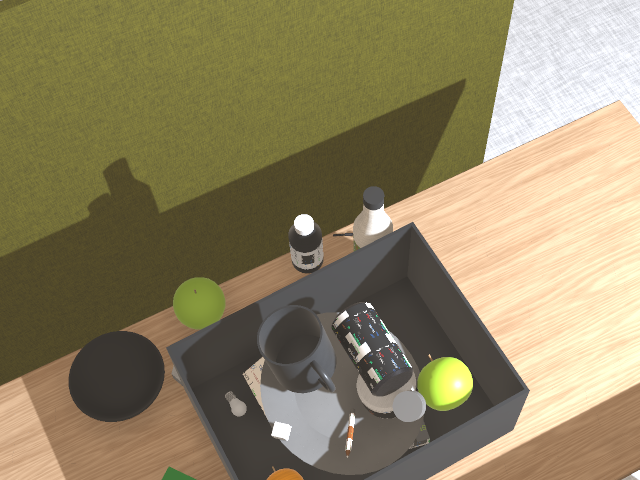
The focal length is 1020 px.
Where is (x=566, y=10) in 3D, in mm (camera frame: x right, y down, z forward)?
(696, -648, 2871)

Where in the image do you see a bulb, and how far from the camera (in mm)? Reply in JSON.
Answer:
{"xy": [236, 404], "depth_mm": 1518}

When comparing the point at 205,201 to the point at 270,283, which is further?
the point at 205,201

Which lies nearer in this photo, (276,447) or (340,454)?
(340,454)

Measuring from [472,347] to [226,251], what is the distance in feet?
3.024

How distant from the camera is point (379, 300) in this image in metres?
1.615

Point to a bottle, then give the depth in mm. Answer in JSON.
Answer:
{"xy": [306, 244], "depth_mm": 1567}

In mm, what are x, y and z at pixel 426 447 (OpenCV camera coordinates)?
(139, 271, 1329)

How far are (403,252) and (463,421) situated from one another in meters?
0.268

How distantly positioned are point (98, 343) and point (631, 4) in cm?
196.7

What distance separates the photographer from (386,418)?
143.7cm

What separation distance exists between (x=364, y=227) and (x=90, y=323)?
3.235ft

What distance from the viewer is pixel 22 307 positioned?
2.082 meters

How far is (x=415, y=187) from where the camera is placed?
8.117ft

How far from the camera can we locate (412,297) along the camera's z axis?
161.5cm

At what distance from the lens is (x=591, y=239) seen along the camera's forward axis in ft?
5.434

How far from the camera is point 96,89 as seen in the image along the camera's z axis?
1.655 meters

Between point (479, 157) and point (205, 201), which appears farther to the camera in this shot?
point (479, 157)

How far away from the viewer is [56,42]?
5.016ft
